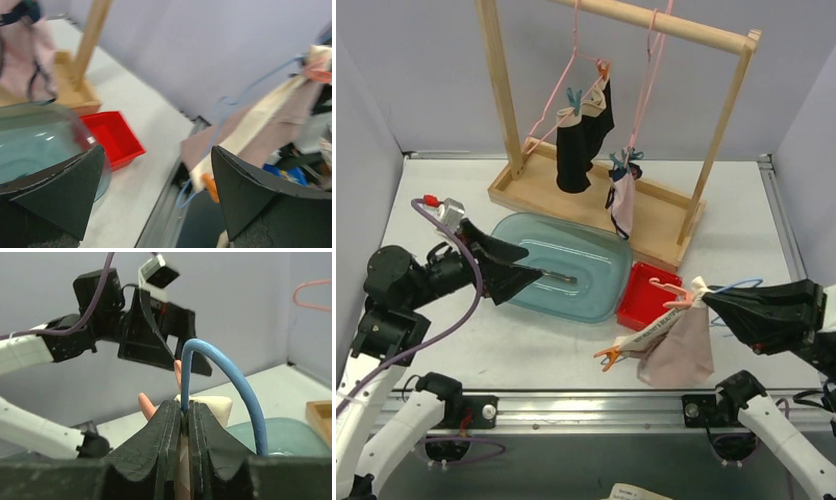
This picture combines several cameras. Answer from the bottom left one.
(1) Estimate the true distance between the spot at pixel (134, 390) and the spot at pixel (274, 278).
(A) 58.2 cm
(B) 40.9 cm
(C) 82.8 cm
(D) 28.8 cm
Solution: A
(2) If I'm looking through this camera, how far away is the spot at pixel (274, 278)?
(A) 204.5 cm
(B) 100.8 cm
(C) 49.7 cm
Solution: B
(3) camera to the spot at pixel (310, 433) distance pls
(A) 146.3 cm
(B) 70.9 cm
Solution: B
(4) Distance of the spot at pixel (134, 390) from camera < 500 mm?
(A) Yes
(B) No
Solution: B
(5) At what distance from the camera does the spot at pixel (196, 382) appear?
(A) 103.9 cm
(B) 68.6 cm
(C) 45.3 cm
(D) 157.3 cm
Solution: A
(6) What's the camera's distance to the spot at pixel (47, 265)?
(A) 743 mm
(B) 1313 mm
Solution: A
